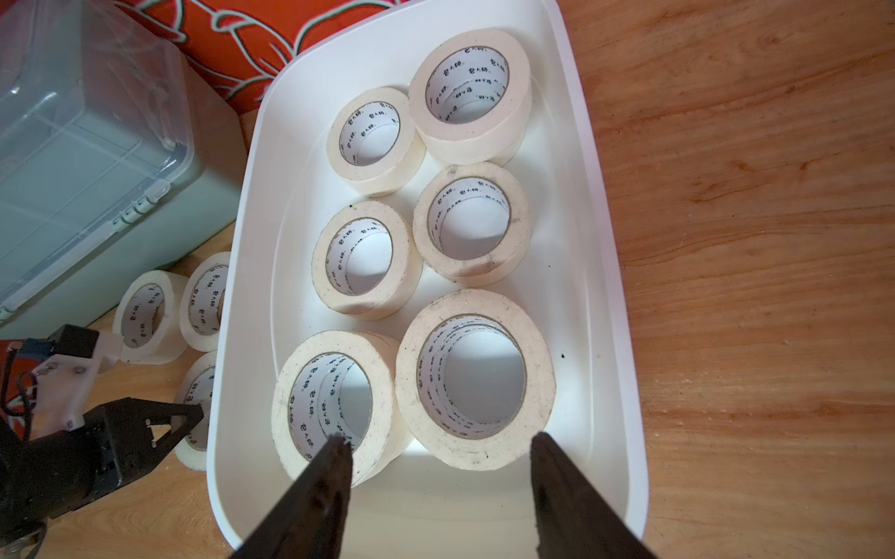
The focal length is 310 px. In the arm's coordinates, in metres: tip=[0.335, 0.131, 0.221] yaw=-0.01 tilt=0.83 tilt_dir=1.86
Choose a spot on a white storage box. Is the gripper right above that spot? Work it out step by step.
White storage box: at (430, 509)
Going straight down, the gripper lands at: (512, 409)
Gap right in the image: about -0.077 m
Gap up in the image: about -0.080 m
Image right, in the arm's axes = (cos(yaw), sin(yaw)) = (cos(-0.01), sin(-0.01)) = (1.000, -0.010)
Image up, in the arm's axes = (-sin(yaw), cos(yaw)) = (0.010, 1.000)
Move = gap right * image right + gap up * image up = -0.077 * (1.000, -0.010) + (-0.080) * (0.010, 1.000) = (-0.078, -0.079) m
New position = tip + move = (0.335, 0.131) + (-0.078, -0.079) = (0.257, 0.052) m
Length of the move = sqrt((-0.078)^2 + (-0.079)^2) = 0.111 m
Lined up (within 0.02 m)? 0.111 >= 0.02, so no
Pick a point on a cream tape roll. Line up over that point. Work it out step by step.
Cream tape roll: at (324, 404)
Going straight down, the gripper lands at: (512, 409)
Gap right in the image: about -0.179 m
Gap up in the image: about 0.001 m
Image right, in the arm's axes = (cos(yaw), sin(yaw)) = (cos(-0.01), sin(-0.01)) = (1.000, -0.010)
Image up, in the arm's axes = (-sin(yaw), cos(yaw)) = (0.010, 1.000)
Move = gap right * image right + gap up * image up = -0.179 * (1.000, -0.010) + 0.001 * (0.010, 1.000) = (-0.179, 0.003) m
New position = tip + move = (0.335, 0.131) + (-0.179, 0.003) = (0.156, 0.134) m
Length of the move = sqrt((-0.179)^2 + 0.003^2) = 0.179 m
Lined up before moving (within 0.02 m)? 0.179 >= 0.02, so no
